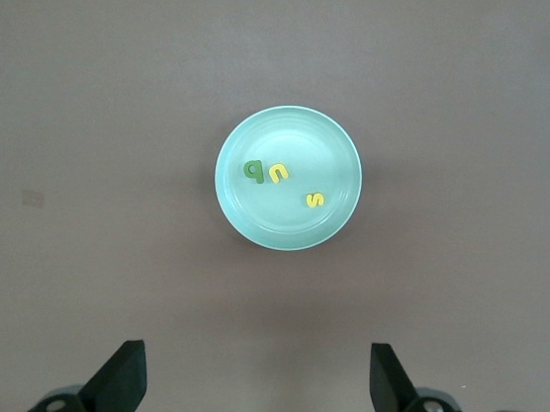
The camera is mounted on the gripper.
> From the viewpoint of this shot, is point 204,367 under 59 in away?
yes
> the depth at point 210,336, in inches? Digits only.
23.7
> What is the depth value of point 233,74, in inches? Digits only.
20.1
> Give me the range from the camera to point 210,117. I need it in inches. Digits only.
20.6
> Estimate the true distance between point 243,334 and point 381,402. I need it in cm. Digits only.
49.7
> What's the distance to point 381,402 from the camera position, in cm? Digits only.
12.9
